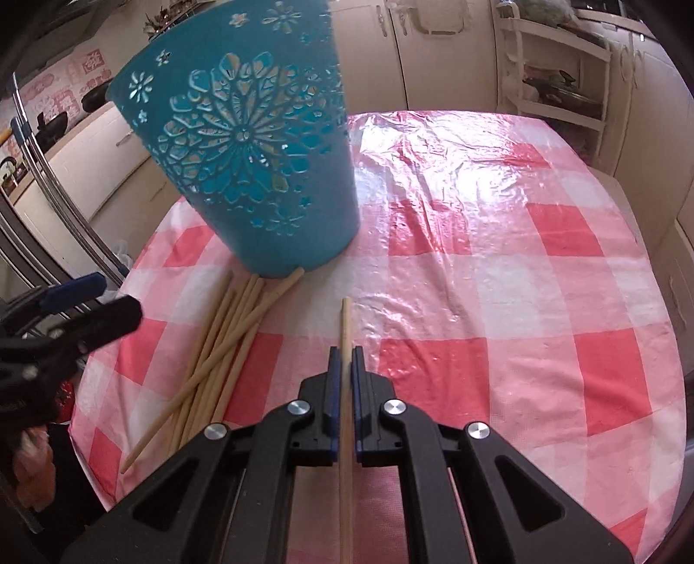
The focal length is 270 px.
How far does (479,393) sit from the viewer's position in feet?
0.34

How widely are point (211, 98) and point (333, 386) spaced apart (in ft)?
0.39

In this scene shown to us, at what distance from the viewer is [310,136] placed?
10.9 cm

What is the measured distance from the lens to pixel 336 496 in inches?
3.61

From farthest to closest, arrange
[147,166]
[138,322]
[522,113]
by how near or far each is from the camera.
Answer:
[147,166]
[522,113]
[138,322]

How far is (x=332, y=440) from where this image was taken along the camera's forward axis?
0.227ft

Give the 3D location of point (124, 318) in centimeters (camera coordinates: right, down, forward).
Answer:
(-10.3, 1.3, 9.1)

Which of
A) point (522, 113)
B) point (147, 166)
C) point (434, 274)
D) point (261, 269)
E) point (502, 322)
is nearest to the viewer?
point (502, 322)

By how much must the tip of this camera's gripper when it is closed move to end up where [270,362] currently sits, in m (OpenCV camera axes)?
(-0.043, 0.003, 0.011)

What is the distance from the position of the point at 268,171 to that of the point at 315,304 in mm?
80

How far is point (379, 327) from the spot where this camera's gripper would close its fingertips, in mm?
25

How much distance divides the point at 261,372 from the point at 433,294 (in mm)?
104

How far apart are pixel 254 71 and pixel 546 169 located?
25.7cm

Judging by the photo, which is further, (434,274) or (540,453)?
(434,274)

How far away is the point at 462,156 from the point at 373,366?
21.3cm

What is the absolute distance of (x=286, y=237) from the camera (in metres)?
0.15

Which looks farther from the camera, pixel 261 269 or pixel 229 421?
pixel 261 269

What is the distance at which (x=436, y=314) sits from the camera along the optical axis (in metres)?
0.14

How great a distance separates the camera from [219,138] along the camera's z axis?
8.9 cm

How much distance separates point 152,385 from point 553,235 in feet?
1.00

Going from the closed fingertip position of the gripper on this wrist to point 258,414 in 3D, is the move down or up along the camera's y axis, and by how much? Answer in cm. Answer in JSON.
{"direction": "down", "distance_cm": 2.8}

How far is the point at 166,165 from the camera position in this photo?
10.0 centimetres

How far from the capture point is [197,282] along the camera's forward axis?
0.20 metres

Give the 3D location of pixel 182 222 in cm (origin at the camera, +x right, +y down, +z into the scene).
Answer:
(-19.0, -7.8, 26.0)

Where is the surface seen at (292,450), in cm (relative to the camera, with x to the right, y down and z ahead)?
(-1.5, 4.5, 6.4)

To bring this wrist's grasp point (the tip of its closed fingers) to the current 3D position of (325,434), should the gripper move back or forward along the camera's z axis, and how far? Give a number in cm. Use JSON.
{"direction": "back", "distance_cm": 5.8}

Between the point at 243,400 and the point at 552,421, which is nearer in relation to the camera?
the point at 552,421
